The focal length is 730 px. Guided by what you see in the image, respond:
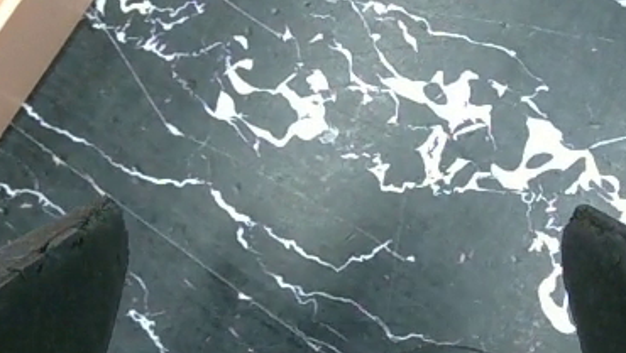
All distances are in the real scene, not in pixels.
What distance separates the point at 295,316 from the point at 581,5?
14.9cm

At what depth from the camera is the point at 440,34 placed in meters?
0.255

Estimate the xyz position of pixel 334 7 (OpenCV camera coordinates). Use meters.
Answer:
(0.008, -0.060, 0.258)

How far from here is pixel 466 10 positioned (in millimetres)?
255

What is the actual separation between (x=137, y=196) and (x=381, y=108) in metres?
0.091

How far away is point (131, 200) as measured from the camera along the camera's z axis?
261 millimetres

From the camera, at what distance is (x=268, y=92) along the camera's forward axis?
259 millimetres

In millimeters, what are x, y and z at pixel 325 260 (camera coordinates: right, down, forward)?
(5, 29, 256)

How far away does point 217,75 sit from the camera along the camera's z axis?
261 millimetres

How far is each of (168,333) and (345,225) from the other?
72 millimetres

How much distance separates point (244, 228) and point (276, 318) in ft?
0.107

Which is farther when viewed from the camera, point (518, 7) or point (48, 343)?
point (518, 7)

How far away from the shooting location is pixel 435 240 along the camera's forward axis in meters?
0.253

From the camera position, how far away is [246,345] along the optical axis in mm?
257

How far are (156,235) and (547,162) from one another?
13.9cm

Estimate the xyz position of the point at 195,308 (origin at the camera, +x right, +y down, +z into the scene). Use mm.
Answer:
(-40, 45, 259)

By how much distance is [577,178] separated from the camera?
0.250 meters

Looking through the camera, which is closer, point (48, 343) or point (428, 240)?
point (48, 343)

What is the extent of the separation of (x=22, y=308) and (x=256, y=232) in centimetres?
15.3

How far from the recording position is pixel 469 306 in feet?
0.826
